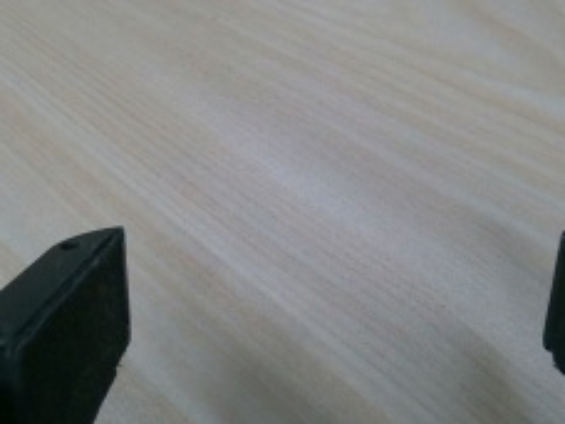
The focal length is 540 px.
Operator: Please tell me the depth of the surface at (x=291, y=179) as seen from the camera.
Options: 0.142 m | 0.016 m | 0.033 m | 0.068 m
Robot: 0.142 m
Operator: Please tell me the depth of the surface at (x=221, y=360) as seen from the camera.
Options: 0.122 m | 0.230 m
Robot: 0.122 m
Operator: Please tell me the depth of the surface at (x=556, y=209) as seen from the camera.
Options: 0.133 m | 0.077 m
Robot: 0.133 m
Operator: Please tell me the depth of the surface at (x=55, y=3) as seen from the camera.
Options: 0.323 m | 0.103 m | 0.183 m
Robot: 0.183 m
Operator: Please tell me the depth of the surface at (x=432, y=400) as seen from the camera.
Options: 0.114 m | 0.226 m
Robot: 0.114 m
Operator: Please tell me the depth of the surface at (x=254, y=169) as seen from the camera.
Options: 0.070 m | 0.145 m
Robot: 0.145 m
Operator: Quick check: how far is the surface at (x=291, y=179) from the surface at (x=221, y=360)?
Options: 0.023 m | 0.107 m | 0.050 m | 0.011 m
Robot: 0.050 m
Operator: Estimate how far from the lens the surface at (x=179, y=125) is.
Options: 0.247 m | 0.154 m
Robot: 0.154 m
